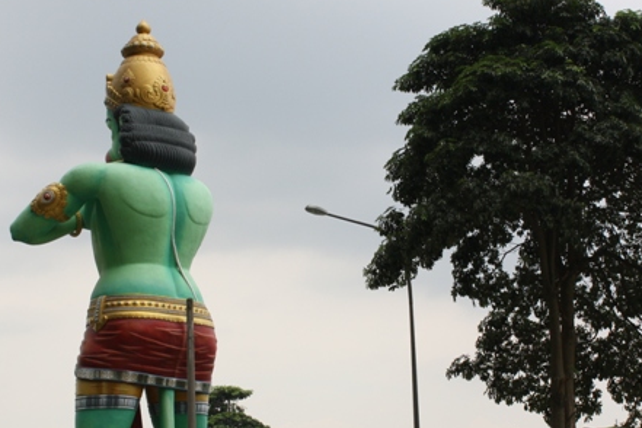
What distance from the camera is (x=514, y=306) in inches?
991

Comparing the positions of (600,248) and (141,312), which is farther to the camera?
(600,248)

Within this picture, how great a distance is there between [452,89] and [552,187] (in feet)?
8.48

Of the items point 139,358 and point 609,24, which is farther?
point 609,24

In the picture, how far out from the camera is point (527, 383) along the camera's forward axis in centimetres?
2533

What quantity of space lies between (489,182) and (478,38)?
3211 millimetres

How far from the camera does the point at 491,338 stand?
2552 cm

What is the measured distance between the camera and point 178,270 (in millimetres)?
20465

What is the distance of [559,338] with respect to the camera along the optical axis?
23.2 metres

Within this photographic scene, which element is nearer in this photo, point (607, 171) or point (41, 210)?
point (41, 210)

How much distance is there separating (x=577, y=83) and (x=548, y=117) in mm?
1453

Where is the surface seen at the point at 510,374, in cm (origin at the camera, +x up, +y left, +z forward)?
(-315, -371, 2552)

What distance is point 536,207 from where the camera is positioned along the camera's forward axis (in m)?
22.1

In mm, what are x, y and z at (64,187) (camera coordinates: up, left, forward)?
(415, 3954, 20111)

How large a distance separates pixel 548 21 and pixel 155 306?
31.3ft

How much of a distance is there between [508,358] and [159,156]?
8692 millimetres

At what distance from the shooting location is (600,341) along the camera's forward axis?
25129 millimetres

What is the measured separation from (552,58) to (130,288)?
28.7 feet

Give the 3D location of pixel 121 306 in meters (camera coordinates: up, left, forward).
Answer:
(-1.39, 3.00, 19.57)

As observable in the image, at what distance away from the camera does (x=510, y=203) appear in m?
22.1

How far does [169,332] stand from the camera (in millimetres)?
19783
